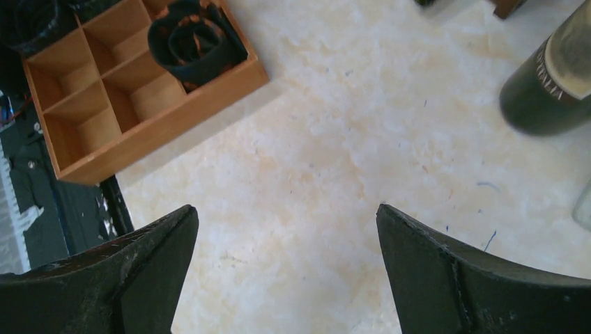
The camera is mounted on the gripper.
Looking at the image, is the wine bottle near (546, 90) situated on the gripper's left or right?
That's right.
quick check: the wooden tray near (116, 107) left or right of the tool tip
Left for the wooden tray near (116, 107).
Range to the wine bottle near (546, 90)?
Around 23.3 cm.
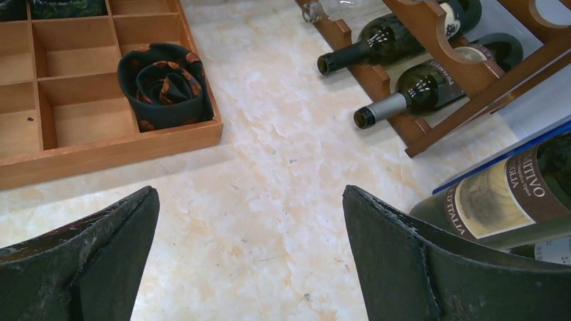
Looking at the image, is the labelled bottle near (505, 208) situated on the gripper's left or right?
That's right.
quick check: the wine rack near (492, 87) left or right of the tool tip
Right for the wine rack near (492, 87).
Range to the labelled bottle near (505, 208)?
Around 26.4 cm.
